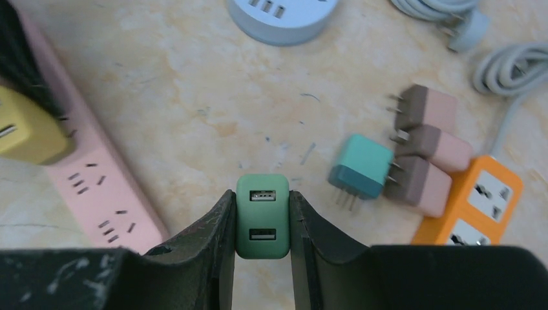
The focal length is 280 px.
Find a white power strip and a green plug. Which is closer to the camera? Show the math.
White power strip: at (282, 22), depth ≈ 24.2 cm
Green plug: at (261, 188), depth ≈ 13.3 cm
Compare the depths: 13.3 < 24.2
Closer: green plug
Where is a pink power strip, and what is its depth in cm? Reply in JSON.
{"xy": [97, 187], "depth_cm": 20.4}
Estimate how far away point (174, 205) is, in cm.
23.5
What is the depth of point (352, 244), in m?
0.079
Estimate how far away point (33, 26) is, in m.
0.227
